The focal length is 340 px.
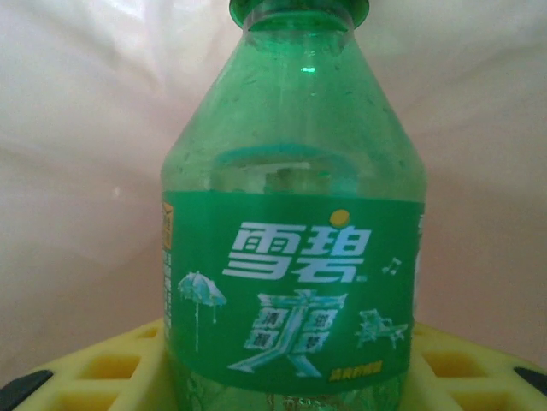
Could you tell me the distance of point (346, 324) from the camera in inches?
2.34

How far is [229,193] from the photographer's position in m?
0.06

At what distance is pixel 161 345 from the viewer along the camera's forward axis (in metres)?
0.07

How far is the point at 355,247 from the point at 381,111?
0.03 meters

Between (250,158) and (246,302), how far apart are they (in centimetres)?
2.5

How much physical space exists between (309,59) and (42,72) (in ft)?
0.55

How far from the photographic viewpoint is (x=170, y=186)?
6.9 cm

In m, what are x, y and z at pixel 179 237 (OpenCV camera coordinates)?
(-0.018, 0.006, 0.065)

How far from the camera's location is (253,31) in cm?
7.6

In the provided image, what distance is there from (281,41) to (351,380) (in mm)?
69

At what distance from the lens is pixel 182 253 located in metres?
0.07

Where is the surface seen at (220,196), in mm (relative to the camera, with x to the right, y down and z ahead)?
(-10, -2, 60)

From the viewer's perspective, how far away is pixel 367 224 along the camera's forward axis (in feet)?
0.20

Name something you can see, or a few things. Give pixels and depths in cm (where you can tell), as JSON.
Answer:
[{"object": "pale bag liner", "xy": [76, 128]}, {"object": "green bottle", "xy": [294, 257], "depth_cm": 5.8}]

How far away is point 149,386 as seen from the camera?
0.06 m
